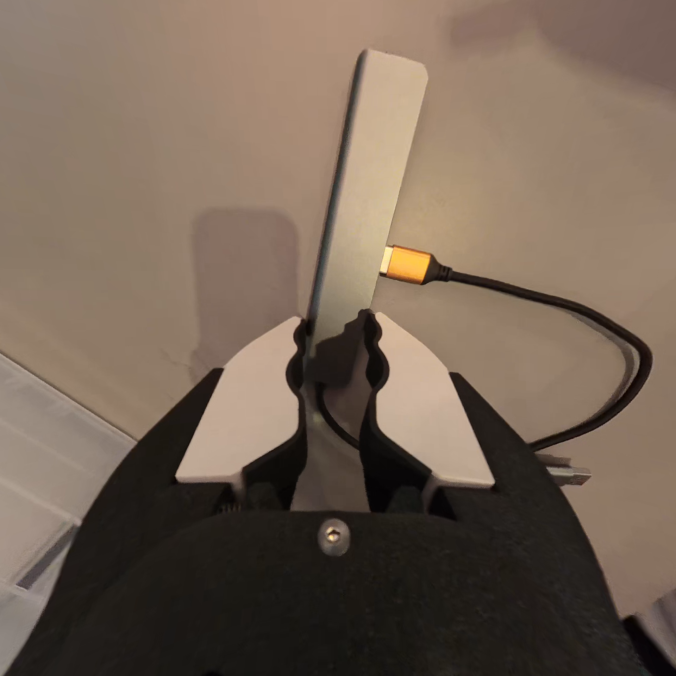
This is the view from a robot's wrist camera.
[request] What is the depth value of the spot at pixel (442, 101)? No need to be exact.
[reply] about 12 cm
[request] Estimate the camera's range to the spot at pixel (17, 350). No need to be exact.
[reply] about 15 cm
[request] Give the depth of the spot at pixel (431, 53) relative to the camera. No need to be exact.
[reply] about 11 cm
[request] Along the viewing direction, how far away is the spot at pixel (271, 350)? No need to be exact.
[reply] about 10 cm
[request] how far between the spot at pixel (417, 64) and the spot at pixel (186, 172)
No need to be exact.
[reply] about 10 cm
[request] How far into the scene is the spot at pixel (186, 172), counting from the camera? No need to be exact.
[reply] about 12 cm
